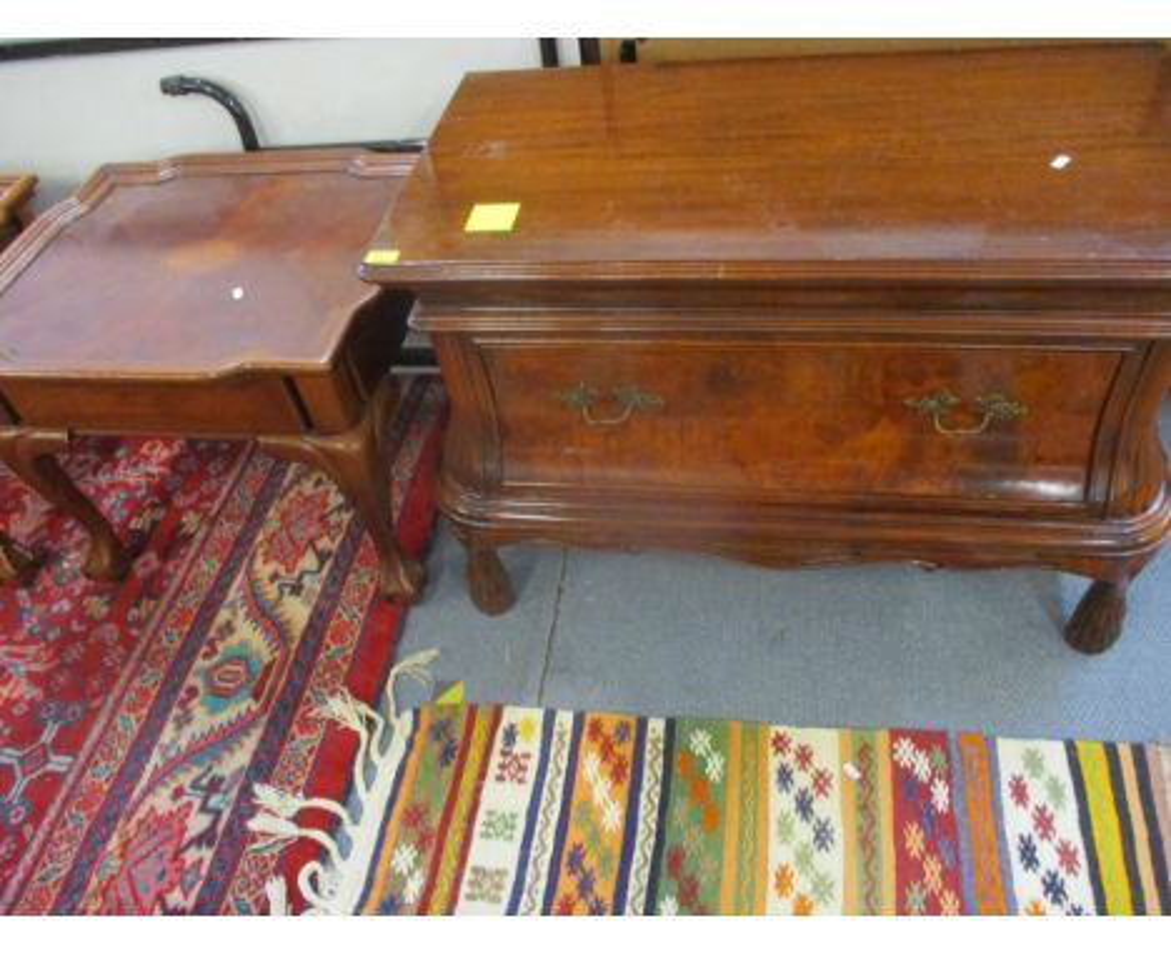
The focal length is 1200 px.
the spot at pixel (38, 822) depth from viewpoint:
1.71 m
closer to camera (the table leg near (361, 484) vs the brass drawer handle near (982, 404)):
the brass drawer handle
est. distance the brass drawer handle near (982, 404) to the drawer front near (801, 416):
0.21 m
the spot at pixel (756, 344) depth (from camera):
1.40 m
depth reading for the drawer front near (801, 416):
1.47 m
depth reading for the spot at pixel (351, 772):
1.72 m
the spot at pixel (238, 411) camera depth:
1.62 m
